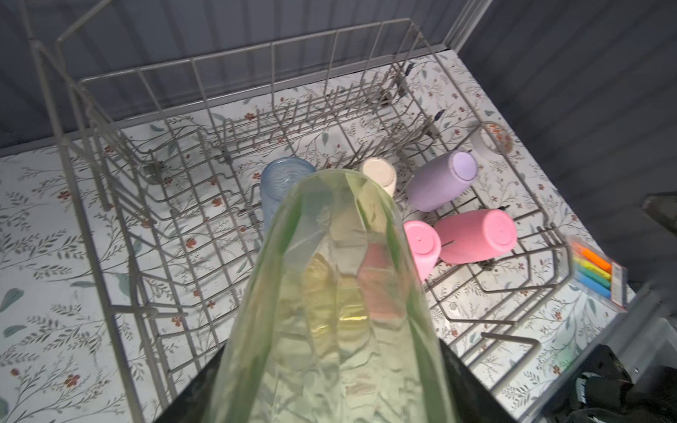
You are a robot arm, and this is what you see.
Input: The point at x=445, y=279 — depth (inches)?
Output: Approximately 18.3 in.
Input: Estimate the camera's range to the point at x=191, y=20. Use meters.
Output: Approximately 0.381 m.
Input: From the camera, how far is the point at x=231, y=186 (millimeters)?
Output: Approximately 436 mm.
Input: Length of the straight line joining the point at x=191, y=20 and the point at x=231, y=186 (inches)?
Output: Approximately 9.7 in.
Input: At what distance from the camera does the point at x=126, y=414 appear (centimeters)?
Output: Approximately 30.6 cm.
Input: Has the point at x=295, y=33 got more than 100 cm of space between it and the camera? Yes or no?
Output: No.
